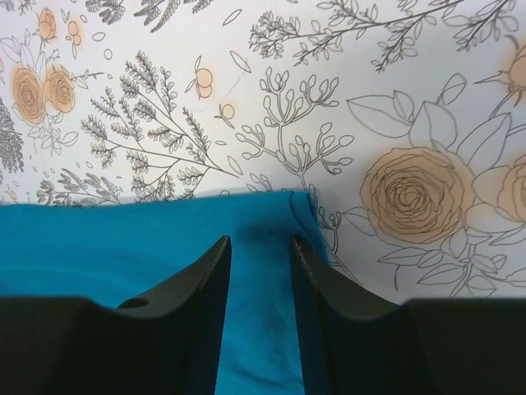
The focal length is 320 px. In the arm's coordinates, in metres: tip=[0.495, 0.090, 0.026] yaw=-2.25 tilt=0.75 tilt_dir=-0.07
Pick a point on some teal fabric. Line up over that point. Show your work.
Teal fabric: pixel (107, 254)
Going straight down, the gripper lands at: (270, 235)
Gap right in the image: about -0.130 m
Gap up in the image: about -0.039 m
Image right, in the arm's axes = (cos(yaw), sin(yaw)) = (cos(-2.25), sin(-2.25)) = (-0.628, -0.778)
Image up, in the arm's axes = (-sin(yaw), cos(yaw)) = (0.778, -0.628)
Move = gap right * image right + gap up * image up = -0.130 * (-0.628, -0.778) + (-0.039) * (0.778, -0.628) = (0.051, 0.126) m
Goal = tip + move = (0.495, 0.090) + (0.051, 0.126) = (0.546, 0.216) m
Length of the move = sqrt(0.051^2 + 0.126^2) = 0.136 m
Lined up to begin with (within 0.02 m)? 0.136 >= 0.02, so no
